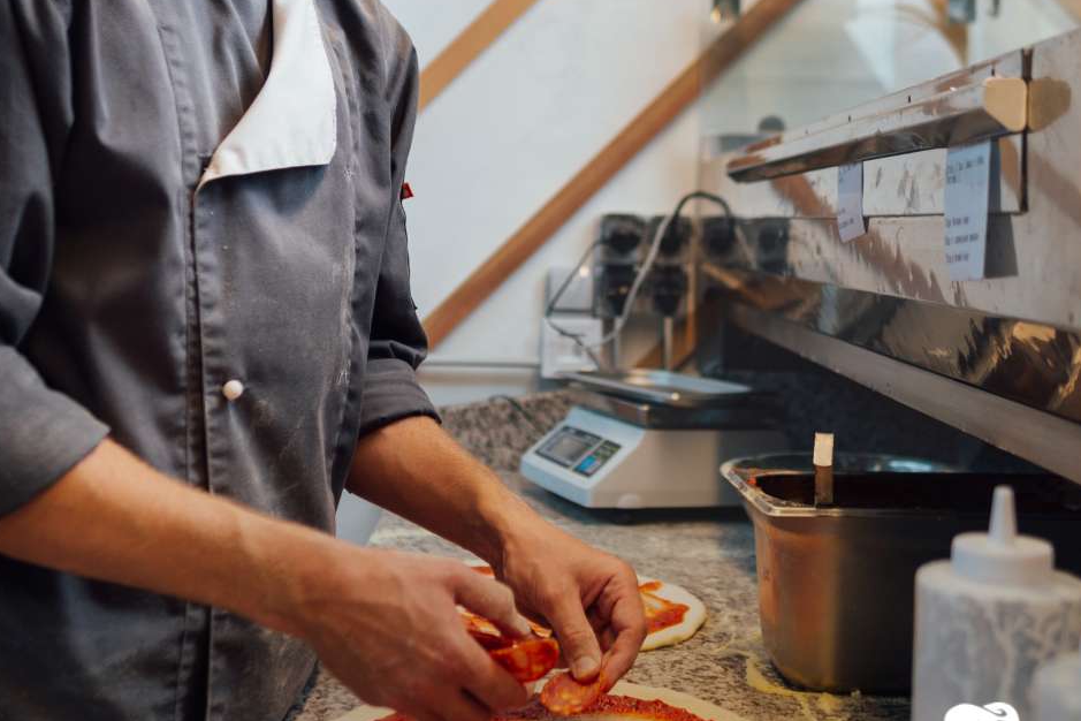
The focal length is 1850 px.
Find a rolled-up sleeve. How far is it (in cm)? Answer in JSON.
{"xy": [394, 280], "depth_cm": 142.4}
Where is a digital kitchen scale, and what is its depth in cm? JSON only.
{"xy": [653, 439], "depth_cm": 189.8}
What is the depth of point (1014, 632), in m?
0.875
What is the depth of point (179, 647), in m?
1.163
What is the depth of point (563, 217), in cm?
228.4
